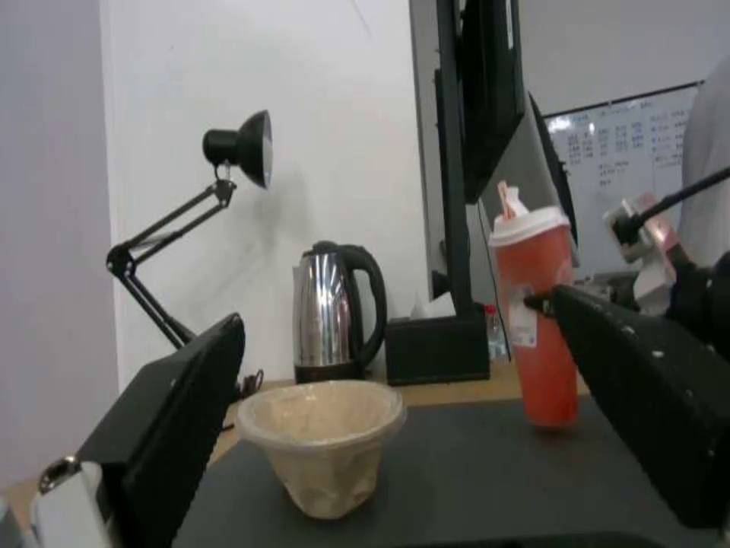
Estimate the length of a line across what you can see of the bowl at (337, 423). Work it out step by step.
Physical size ≈ 13.0 cm
Edge pixels: (275, 474), (385, 385)
Apparent size = sqrt((385 - 275)^2 + (474 - 385)^2) = 141 px
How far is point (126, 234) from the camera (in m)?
1.027
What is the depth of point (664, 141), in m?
2.453
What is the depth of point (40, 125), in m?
0.863
